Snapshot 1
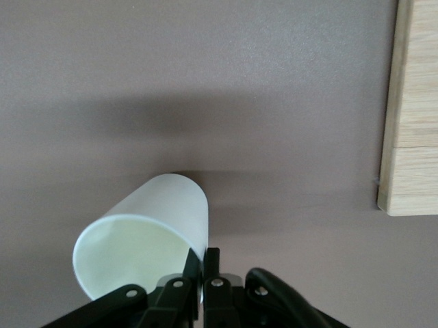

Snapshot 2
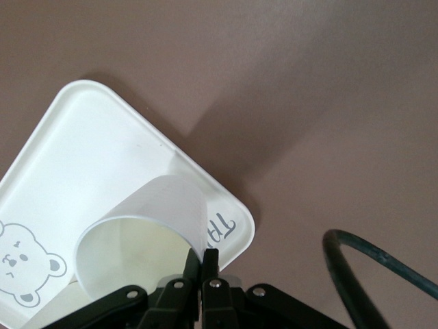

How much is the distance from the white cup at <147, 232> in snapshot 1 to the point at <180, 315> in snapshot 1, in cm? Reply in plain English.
approx 11.3 centimetres
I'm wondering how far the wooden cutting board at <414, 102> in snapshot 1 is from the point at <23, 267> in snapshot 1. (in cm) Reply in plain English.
Around 34.5 centimetres, point to point.
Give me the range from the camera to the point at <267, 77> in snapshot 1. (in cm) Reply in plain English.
It's about 18.8 centimetres away.
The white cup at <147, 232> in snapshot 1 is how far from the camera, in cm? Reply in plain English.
Somewhere near 20.1 centimetres.
